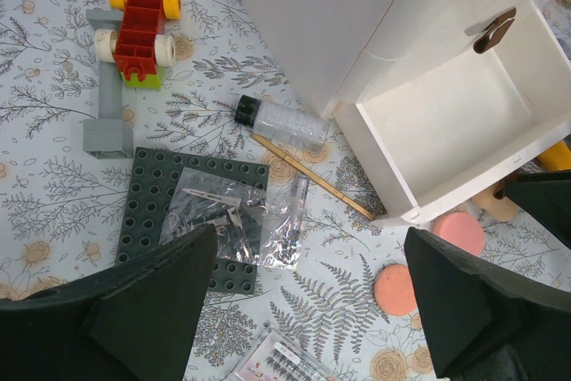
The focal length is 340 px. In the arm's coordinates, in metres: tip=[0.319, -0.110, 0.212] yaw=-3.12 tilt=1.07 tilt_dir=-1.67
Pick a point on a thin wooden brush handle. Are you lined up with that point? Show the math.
Thin wooden brush handle: pixel (279, 152)
Going straight down, the gripper lands at: (273, 248)
Error right in the image ≈ 0.005 m
Error up in the image ≈ 0.097 m
Image right, in the arm's axes = (cos(yaw), sin(yaw)) = (cos(-3.12), sin(-3.12)) = (-1.000, -0.022)
Image up, in the arm's axes = (-sin(yaw), cos(yaw)) = (0.022, -1.000)
Move = error right * image right + error up * image up = 0.005 * (-1.000, -0.022) + 0.097 * (0.022, -1.000) = (-0.003, -0.097) m
New position = tip + move = (0.319, -0.110) + (-0.003, -0.097) = (0.316, -0.207) m
Length of the move = sqrt((-0.003)^2 + (-0.097)^2) = 0.097 m
Lined up (within 0.02 m)? 0.097 >= 0.02, so no
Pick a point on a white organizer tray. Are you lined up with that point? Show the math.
White organizer tray: pixel (447, 132)
Going straight down, the gripper lands at: (273, 248)
Error right in the image ≈ 0.202 m
Error up in the image ≈ 0.135 m
Image right, in the arm's axes = (cos(yaw), sin(yaw)) = (cos(-3.12), sin(-3.12)) = (-1.000, -0.022)
Image up, in the arm's axes = (-sin(yaw), cos(yaw)) = (0.022, -1.000)
Move = error right * image right + error up * image up = 0.202 * (-1.000, -0.022) + 0.135 * (0.022, -1.000) = (-0.199, -0.139) m
New position = tip + move = (0.319, -0.110) + (-0.199, -0.139) = (0.120, -0.249) m
Length of the move = sqrt((-0.199)^2 + (-0.139)^2) = 0.243 m
Lined up (within 0.02 m)? 0.243 >= 0.02, so no
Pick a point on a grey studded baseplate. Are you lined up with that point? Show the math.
Grey studded baseplate: pixel (160, 164)
Going straight down, the gripper lands at: (273, 248)
Error right in the image ≈ -0.107 m
Error up in the image ≈ 0.076 m
Image right, in the arm's axes = (cos(yaw), sin(yaw)) = (cos(-3.12), sin(-3.12)) = (-1.000, -0.022)
Image up, in the arm's axes = (-sin(yaw), cos(yaw)) = (0.022, -1.000)
Move = error right * image right + error up * image up = -0.107 * (-1.000, -0.022) + 0.076 * (0.022, -1.000) = (0.109, -0.074) m
New position = tip + move = (0.319, -0.110) + (0.109, -0.074) = (0.428, -0.184) m
Length of the move = sqrt(0.109^2 + (-0.074)^2) = 0.132 m
Lined up (within 0.02 m)? 0.132 >= 0.02, so no
